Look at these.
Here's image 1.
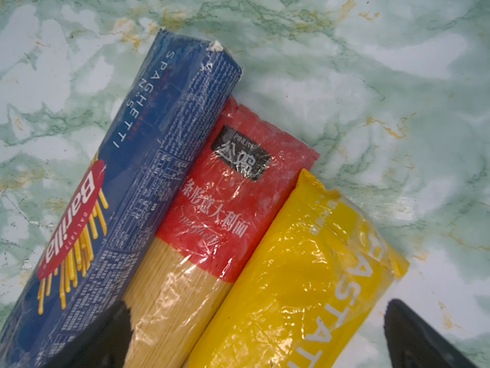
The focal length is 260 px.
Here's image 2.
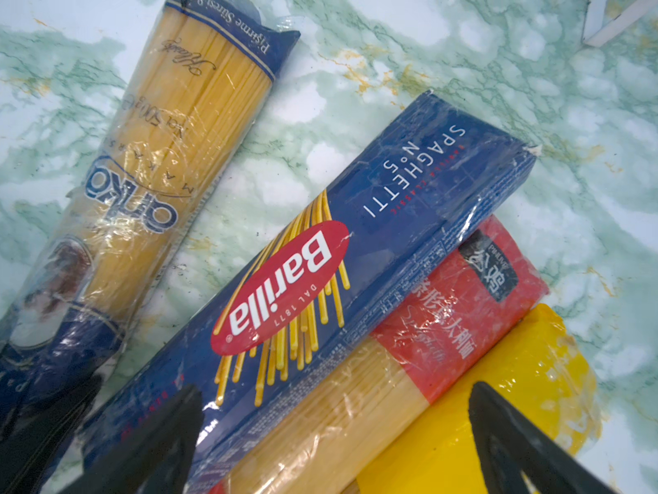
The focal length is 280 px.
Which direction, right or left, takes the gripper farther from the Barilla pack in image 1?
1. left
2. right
2
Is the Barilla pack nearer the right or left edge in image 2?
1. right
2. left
1
